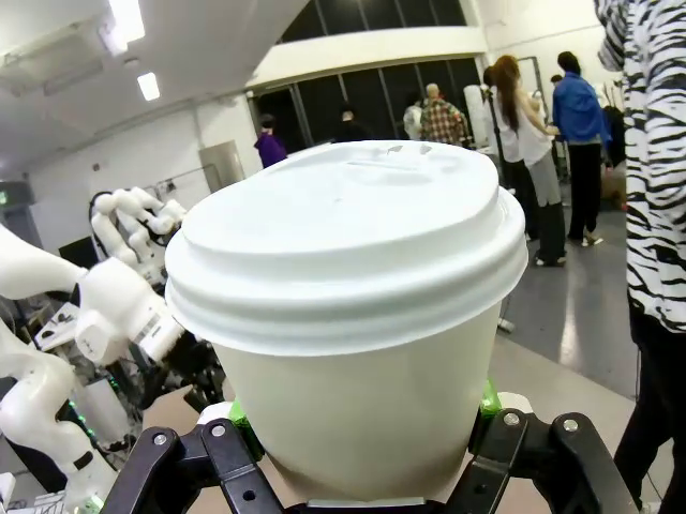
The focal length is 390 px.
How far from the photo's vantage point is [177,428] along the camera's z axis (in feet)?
2.538

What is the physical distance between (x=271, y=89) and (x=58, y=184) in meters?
3.744

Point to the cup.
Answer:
(354, 407)

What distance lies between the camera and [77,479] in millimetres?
637

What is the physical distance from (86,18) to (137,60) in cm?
124.8

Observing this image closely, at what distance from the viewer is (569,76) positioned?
2.466 meters

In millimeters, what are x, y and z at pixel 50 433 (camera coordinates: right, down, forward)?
(-616, 354, 598)

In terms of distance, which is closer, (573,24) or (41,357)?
(41,357)

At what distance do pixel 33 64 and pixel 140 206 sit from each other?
1.392 metres

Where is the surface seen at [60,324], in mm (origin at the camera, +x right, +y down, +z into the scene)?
(-1859, 392, 2067)

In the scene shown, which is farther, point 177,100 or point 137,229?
point 177,100

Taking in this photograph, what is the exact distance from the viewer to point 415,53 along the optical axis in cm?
597.0

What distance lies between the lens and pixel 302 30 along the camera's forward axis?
537.2 centimetres

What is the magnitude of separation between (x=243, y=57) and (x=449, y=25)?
4192 millimetres

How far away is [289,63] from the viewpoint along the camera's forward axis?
5476 mm

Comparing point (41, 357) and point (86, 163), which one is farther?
point (86, 163)

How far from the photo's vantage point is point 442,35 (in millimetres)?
6011

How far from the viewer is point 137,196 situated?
7.270 ft
